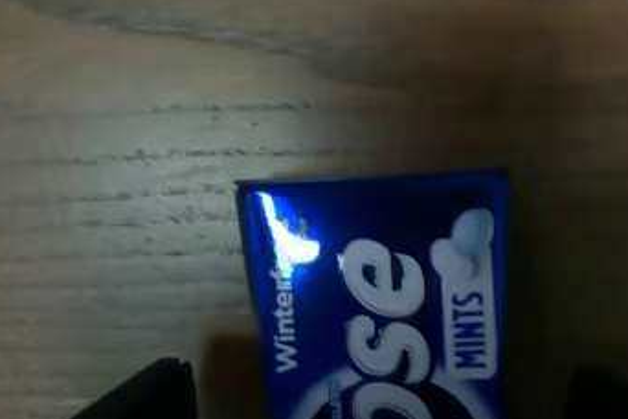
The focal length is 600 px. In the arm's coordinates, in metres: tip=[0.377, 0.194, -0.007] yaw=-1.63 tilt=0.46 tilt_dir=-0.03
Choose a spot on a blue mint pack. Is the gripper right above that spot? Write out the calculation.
Blue mint pack: at (377, 305)
Where the gripper would land: (389, 365)
Offset right in the image ~ -0.002 m
Offset up in the image ~ 0.015 m
Image right, in the arm's axes = (cos(yaw), sin(yaw)) = (cos(-1.63), sin(-1.63)) = (-0.059, -0.998)
Image up, in the arm's axes = (-sin(yaw), cos(yaw)) = (0.998, -0.059)
Move = offset right * image right + offset up * image up = -0.002 * (-0.059, -0.998) + 0.015 * (0.998, -0.059) = (0.015, 0.001) m
Goal = tip + move = (0.377, 0.194) + (0.015, 0.001) = (0.392, 0.195) m
Length of the move = sqrt(0.015**2 + 0.001**2) = 0.015 m
Lined up (within 0.02 m)? 0.015 < 0.02, so yes
